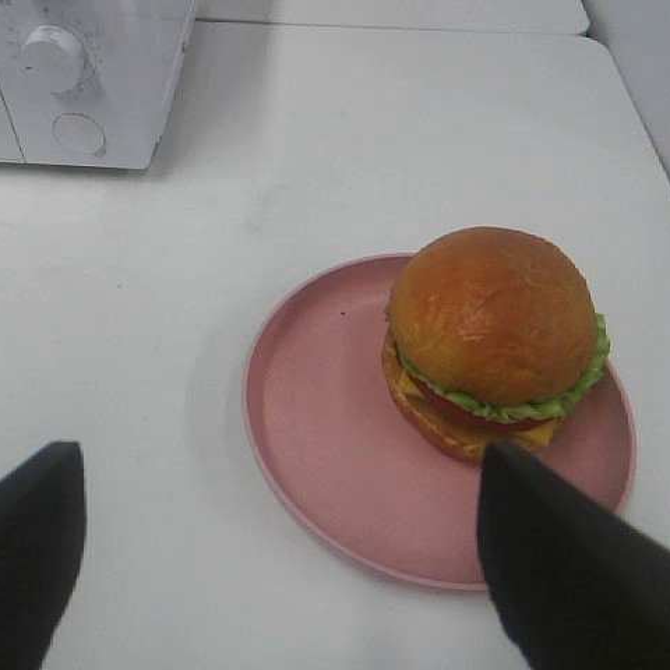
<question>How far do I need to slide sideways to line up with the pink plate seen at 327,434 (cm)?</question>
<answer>2.8 centimetres to the right</answer>
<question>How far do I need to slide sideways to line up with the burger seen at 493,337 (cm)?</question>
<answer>9.7 centimetres to the right</answer>
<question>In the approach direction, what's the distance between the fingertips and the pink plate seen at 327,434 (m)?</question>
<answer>Approximately 0.236 metres</answer>
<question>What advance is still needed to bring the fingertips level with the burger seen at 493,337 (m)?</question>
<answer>Approximately 0.185 metres</answer>
